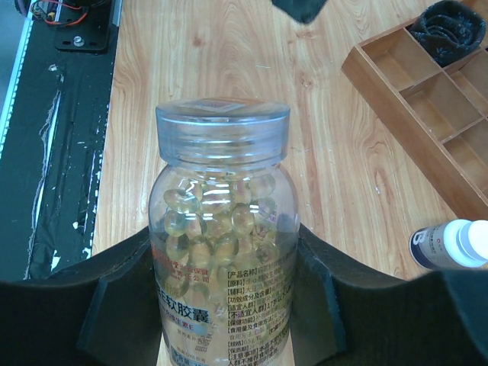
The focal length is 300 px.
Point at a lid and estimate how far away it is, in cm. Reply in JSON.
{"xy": [473, 234], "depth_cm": 28.6}
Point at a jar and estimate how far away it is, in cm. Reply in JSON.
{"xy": [224, 223], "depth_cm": 7.7}
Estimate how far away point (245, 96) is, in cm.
41.6
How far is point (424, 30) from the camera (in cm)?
40.3
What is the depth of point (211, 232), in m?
0.077
